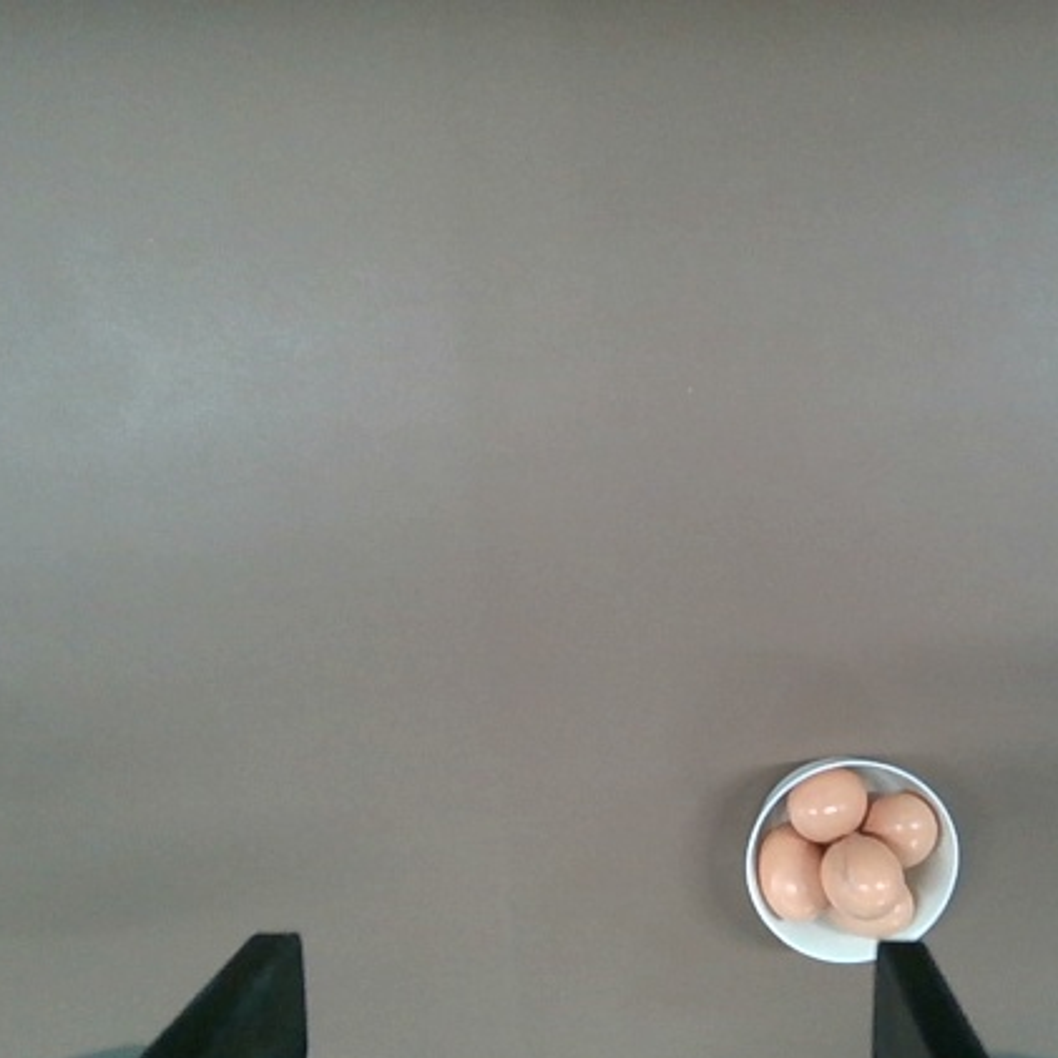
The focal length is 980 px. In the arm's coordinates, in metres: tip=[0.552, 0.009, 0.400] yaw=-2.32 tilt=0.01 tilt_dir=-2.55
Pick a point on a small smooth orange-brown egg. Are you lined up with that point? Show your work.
Small smooth orange-brown egg: pixel (787, 860)
Going straight down, the gripper lands at: (627, 628)
Offset right in the picture ≈ 0.087 m
Offset up in the picture ≈ -0.124 m
Picture right, in the arm's axes = (cos(yaw), sin(yaw)) = (cos(-2.32), sin(-2.32)) = (-0.681, -0.732)
Picture up, in the arm's axes = (-sin(yaw), cos(yaw)) = (0.732, -0.681)
Move = offset right · picture right + offset up · picture up = 0.087 · (-0.681, -0.732) + (-0.124) · (0.732, -0.681) = (-0.150, 0.021) m
Goal = tip + move = (0.552, 0.009) + (-0.150, 0.021) = (0.402, 0.030) m
Length of the move = √((-0.150)² + 0.021²) = 0.151 m
Lined up (within 0.02 m)? 0.151 ≥ 0.02, so no
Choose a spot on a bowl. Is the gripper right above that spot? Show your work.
Bowl: pixel (820, 941)
Going straight down, the gripper lands at: (627, 628)
Offset right in the picture ≈ 0.106 m
Offset up in the picture ≈ -0.172 m
Picture right, in the arm's axes = (cos(yaw), sin(yaw)) = (cos(-2.32), sin(-2.32)) = (-0.681, -0.732)
Picture up, in the arm's axes = (-sin(yaw), cos(yaw)) = (0.732, -0.681)
Move = offset right · picture right + offset up · picture up = 0.106 · (-0.681, -0.732) + (-0.172) · (0.732, -0.681) = (-0.198, 0.040) m
Goal = tip + move = (0.552, 0.009) + (-0.198, 0.040) = (0.354, 0.049) m
Length of the move = √((-0.198)² + 0.040²) = 0.202 m
Lined up (within 0.02 m)? 0.202 ≥ 0.02, so no
